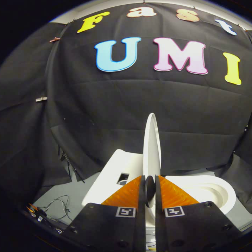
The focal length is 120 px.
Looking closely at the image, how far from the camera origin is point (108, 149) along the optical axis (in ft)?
3.055

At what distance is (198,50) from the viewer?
0.488 meters

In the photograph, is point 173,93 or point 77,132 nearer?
point 173,93

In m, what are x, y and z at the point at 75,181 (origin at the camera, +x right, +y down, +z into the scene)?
(-0.547, 0.617, 0.948)

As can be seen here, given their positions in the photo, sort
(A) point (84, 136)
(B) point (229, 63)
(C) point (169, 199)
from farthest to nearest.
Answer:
(A) point (84, 136), (B) point (229, 63), (C) point (169, 199)

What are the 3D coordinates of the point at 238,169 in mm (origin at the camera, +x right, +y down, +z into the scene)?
(1050, 481, 622)

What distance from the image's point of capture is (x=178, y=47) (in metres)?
0.519

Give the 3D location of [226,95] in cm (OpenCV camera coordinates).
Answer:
(67.0, -26.4, 54.6)

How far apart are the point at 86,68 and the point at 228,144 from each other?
1332 millimetres

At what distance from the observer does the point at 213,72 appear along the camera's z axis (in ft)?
1.703

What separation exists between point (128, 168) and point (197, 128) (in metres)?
0.581

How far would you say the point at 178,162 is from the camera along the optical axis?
0.835 metres

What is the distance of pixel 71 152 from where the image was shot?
948mm

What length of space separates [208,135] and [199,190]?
48.6cm

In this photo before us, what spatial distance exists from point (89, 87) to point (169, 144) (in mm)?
748

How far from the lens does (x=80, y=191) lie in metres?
0.843

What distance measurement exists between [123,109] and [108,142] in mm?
323

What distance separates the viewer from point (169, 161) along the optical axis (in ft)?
2.782

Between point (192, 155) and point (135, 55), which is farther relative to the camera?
point (192, 155)

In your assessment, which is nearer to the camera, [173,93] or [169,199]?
[169,199]

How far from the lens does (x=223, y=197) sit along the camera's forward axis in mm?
306

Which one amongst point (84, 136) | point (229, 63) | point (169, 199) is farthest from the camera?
point (84, 136)

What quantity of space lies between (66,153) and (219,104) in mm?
1304
